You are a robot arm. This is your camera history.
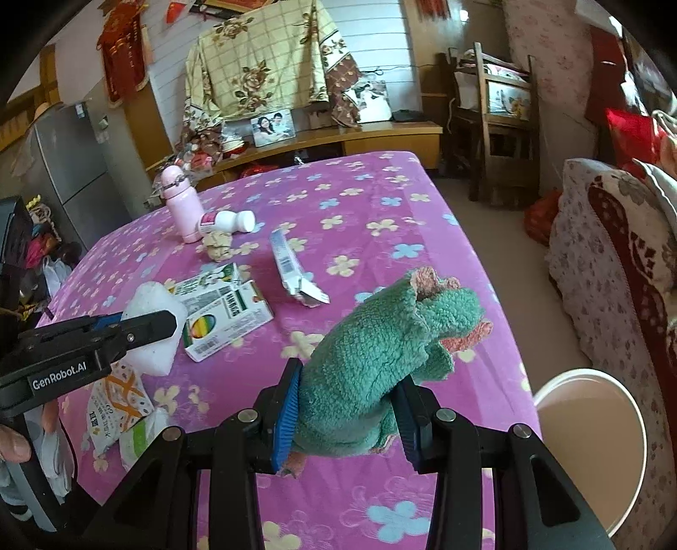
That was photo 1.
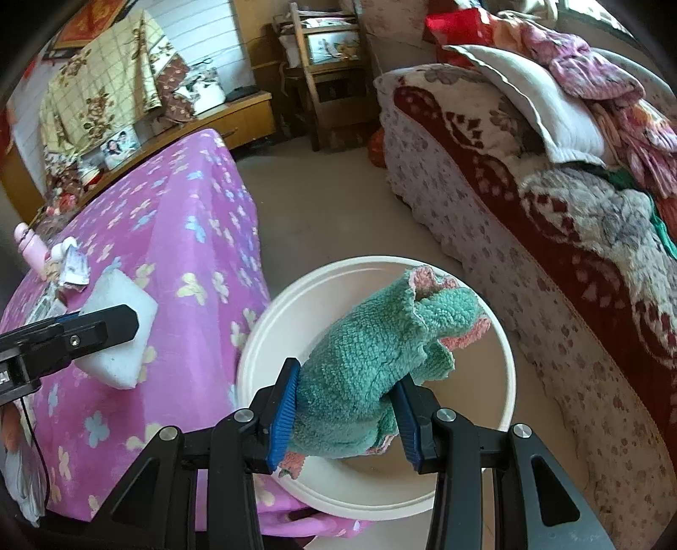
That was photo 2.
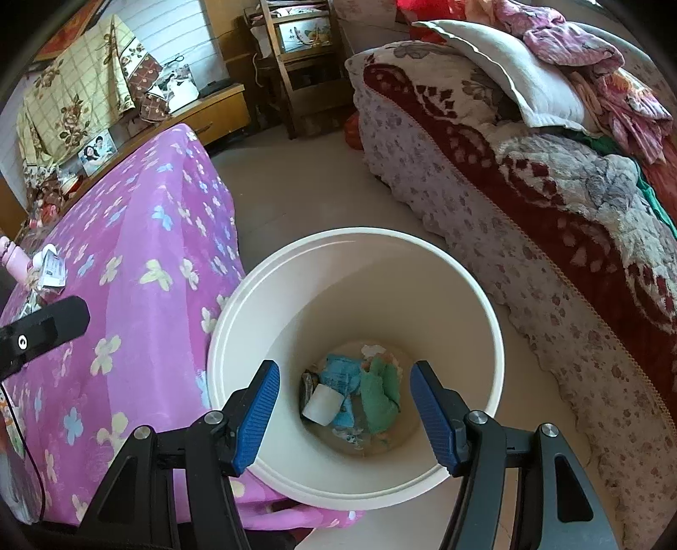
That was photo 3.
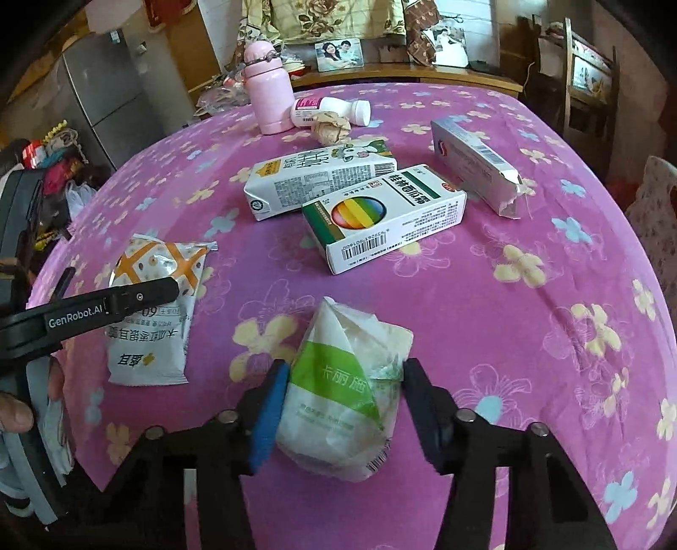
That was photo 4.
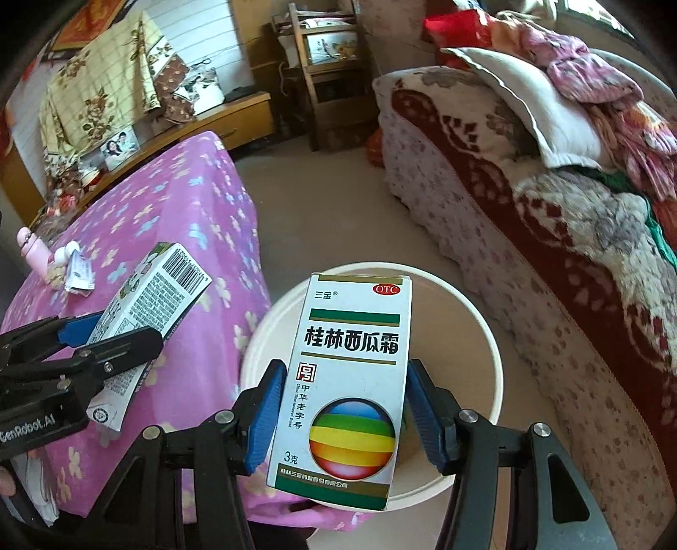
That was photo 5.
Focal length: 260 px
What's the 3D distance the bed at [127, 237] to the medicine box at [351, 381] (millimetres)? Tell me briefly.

Estimated: 424mm.

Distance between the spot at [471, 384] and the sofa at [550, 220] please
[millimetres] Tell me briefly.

Around 294mm, point to point.

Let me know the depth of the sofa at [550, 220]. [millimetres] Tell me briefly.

300mm.

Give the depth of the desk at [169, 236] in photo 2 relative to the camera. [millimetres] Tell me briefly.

249mm.

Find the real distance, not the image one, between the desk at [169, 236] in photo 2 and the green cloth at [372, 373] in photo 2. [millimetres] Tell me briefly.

Roughly 281mm in a straight line.

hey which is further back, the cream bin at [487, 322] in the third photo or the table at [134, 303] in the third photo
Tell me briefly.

The cream bin, it's more distant.

